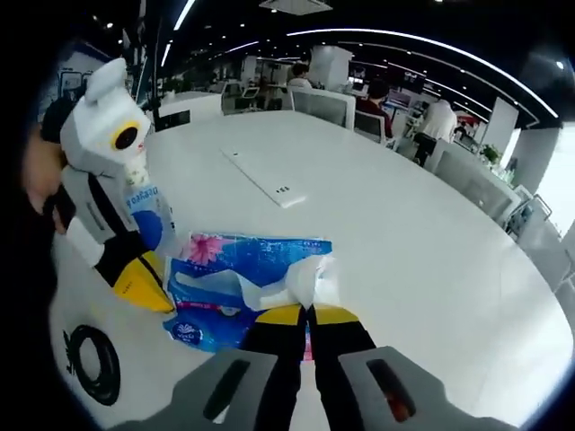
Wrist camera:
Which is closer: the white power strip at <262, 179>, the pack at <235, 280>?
The pack

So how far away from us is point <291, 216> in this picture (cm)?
31.4 cm

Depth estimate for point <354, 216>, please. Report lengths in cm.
33.8 cm

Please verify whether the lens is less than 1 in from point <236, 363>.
No

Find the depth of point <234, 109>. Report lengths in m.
3.828 m

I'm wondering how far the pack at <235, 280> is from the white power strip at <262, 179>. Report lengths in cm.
28.2 cm

